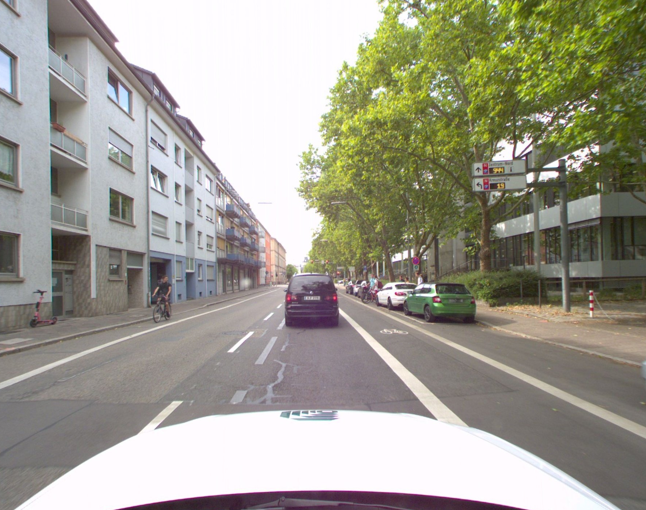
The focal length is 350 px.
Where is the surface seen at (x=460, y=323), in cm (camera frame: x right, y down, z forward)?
(480, 242, 1266)

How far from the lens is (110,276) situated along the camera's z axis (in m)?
16.4

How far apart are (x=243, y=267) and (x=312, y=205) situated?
57.1 ft

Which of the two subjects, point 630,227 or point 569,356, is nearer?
point 569,356

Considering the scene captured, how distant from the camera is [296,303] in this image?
10.6 m

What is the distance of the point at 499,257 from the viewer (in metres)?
37.7

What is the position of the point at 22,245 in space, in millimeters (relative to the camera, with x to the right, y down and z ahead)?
(-9844, -306, 11001)

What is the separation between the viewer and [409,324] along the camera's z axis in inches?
464

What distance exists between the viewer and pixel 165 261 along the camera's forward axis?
23235mm

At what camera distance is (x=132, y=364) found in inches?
246

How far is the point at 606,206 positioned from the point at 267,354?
29.1 metres

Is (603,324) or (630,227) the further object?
(630,227)

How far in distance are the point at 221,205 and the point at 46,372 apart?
3410 cm

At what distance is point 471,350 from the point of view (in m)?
7.62

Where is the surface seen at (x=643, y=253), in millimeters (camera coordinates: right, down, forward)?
(28205, -91, 32987)

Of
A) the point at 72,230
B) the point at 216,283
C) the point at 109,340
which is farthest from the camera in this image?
the point at 216,283

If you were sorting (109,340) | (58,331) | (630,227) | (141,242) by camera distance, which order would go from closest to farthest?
1. (109,340)
2. (58,331)
3. (141,242)
4. (630,227)

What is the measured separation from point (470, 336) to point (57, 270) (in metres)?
15.4

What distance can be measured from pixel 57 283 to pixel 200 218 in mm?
17100

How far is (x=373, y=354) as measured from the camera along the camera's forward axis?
691cm

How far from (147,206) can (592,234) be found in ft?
102

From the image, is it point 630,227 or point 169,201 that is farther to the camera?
point 630,227

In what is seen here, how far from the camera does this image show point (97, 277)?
49.2ft
